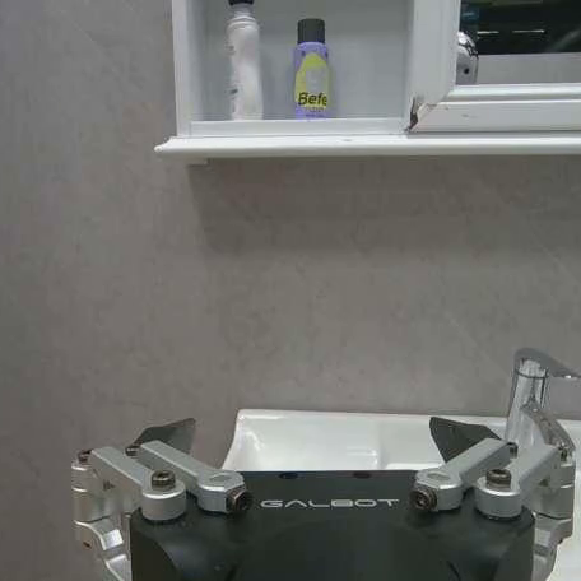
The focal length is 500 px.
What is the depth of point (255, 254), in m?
0.720
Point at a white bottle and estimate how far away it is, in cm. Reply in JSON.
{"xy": [243, 28], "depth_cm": 59.1}
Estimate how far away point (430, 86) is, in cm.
54.9
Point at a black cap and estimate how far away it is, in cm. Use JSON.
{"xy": [308, 28], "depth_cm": 59.5}
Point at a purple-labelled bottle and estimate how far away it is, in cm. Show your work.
Location: (312, 70)
Edges: (294, 68), (329, 68)
Size in pixels = 329 - 294 = 35 px
Actual size ≈ 4.1 cm
Depth = focal length · actual size / size in pixels = 500 · 4.1 / 35 = 58.6 cm
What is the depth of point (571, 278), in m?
0.682
